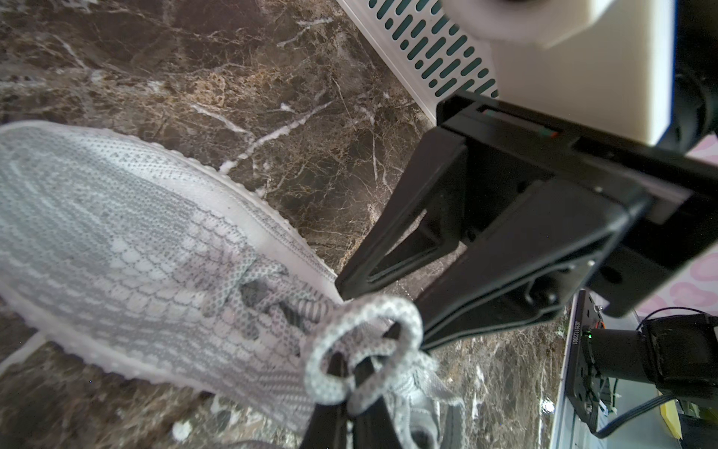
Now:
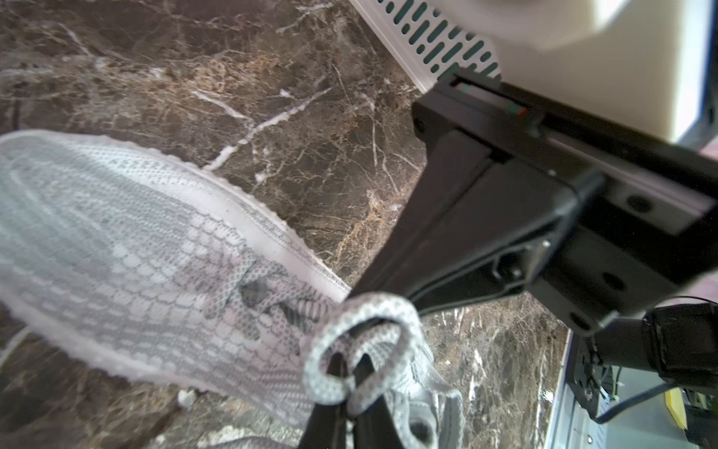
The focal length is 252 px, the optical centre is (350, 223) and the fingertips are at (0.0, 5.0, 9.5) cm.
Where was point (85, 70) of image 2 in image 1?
[79, 83]
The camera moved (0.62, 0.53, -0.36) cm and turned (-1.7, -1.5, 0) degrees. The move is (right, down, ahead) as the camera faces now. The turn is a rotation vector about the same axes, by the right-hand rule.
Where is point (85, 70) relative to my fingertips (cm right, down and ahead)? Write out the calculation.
Match in image 1: (79, 83)
Lens distortion: small
With the camera's turn undone = (79, 83) rotated by (1.7, 1.5, 0) degrees = (88, 77)
Disparity in y = 77 - 70 = 7 px, too small to triangulate
Depth by eye: about 13.7 cm
Right of the camera: about -14.5 cm
Down from the camera: about -7.9 cm
Offset = (right, down, depth) - fingertips = (-14.5, -7.9, 13.7) - (0.0, 5.0, 9.5) = (-14.5, -12.9, 4.2) cm
Between the fingers? no
